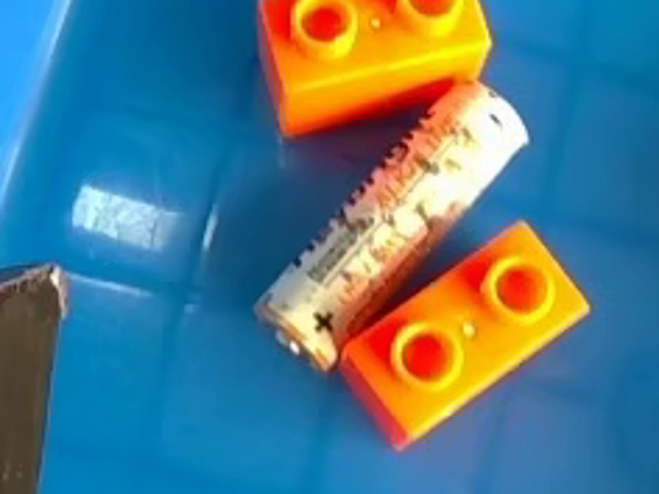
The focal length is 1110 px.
Is the orange brick at column 504, row 302 under 3 cm wide?
Yes.

With respect to the picture, does the battery head down or up to reach the orange brick at column 504, row 302?
down

left or right: which way must the battery shift to be centred horizontally in the frame?
left

Does the width of the battery exceed 2.9 cm?
No.

